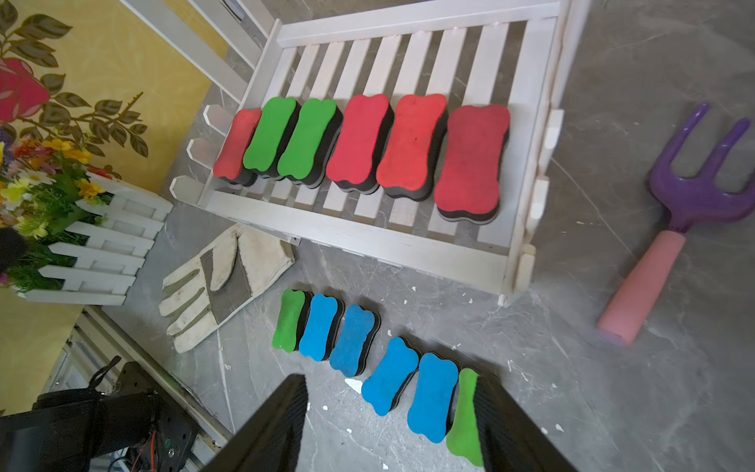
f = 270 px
Must the jaws be moved left so they line up with the purple garden fork at <695, 192>? Reply YES or NO. Answer: NO.
Relative to the gripper, how far over to the left or right is the white work glove at <221, 286>? Answer: Left 0.257 m.
Find the distance between the white work glove at <221, 286> and the camera. Answer: 0.411 m.
Suppose you drive the end effector forward by 0.3 m. Would you still come up short of the purple garden fork at <695, 192>? Reply YES or NO. Answer: NO.
